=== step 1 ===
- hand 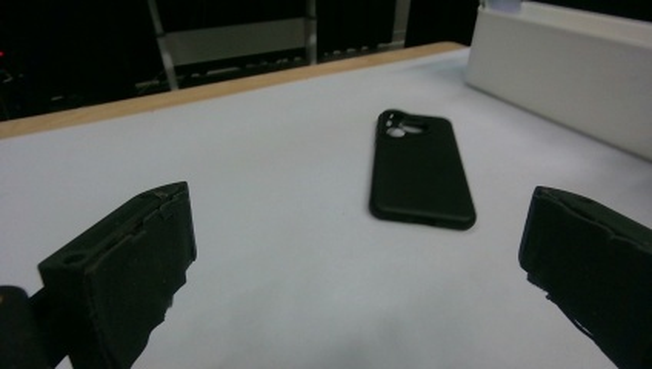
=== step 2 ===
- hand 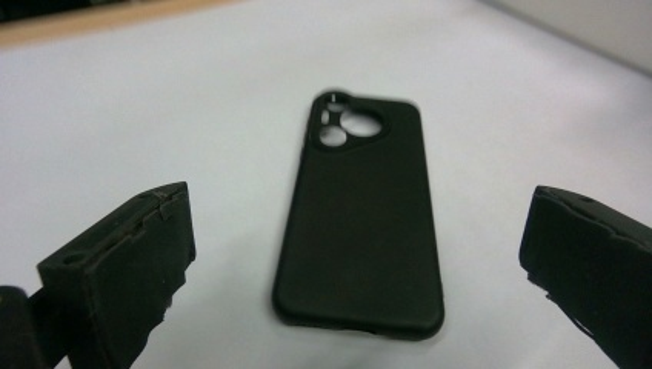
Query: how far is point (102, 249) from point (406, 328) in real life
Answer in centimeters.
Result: 12.3
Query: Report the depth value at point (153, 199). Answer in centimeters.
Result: 7.8
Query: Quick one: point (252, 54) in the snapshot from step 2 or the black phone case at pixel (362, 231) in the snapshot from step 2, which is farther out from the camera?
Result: point (252, 54) in the snapshot from step 2
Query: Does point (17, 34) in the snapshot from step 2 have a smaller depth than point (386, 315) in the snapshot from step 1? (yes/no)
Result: No.
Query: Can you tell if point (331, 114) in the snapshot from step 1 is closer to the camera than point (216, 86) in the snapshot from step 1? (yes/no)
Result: Yes.
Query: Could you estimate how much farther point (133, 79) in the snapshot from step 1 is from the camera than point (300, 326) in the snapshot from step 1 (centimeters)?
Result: 128.9
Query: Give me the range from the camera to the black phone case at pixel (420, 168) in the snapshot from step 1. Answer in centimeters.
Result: 28.1
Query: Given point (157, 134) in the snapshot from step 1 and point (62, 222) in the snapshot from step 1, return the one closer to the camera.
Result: point (62, 222) in the snapshot from step 1
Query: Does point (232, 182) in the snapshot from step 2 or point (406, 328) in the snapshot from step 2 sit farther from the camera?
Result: point (232, 182) in the snapshot from step 2
